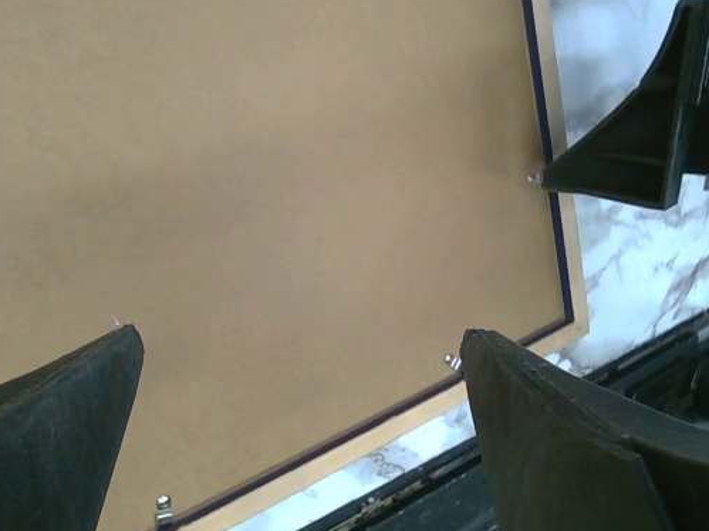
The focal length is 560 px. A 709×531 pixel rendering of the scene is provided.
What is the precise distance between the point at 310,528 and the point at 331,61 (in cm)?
28.6

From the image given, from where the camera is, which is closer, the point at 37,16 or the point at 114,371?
the point at 114,371

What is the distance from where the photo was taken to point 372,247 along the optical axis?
1.132 feet

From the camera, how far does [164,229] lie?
28.2 cm

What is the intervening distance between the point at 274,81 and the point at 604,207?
286 mm

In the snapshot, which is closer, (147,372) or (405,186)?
(147,372)

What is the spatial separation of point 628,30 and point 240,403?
39.5cm

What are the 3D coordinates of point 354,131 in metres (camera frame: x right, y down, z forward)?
(0.000, -0.079, 0.329)

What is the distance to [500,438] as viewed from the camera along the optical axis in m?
0.121

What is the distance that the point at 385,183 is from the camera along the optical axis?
1.128 ft

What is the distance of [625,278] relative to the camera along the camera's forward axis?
47.0cm

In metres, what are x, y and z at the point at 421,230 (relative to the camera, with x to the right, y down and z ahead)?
(0.043, -0.022, 0.361)

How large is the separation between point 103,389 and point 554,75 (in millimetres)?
376

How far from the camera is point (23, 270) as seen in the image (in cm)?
25.2

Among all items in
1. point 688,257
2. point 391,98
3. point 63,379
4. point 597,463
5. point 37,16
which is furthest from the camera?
point 688,257

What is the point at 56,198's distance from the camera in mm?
255

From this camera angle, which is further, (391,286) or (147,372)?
(391,286)

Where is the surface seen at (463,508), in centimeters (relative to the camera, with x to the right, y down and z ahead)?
(8.1, 18.1, 41.3)

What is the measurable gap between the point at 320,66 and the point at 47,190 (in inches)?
6.21

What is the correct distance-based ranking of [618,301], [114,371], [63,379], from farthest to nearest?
[618,301] > [114,371] > [63,379]

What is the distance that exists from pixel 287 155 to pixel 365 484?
219 mm

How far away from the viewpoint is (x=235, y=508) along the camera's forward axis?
314mm

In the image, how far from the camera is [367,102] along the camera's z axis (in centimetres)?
33.0
